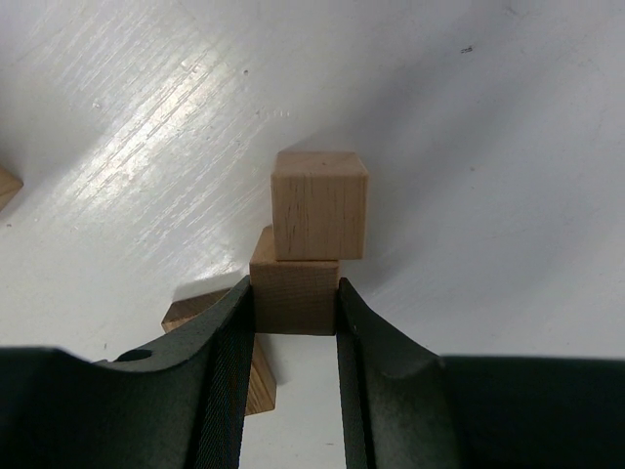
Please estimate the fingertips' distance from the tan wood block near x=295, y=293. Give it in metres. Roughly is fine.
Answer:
0.02 m
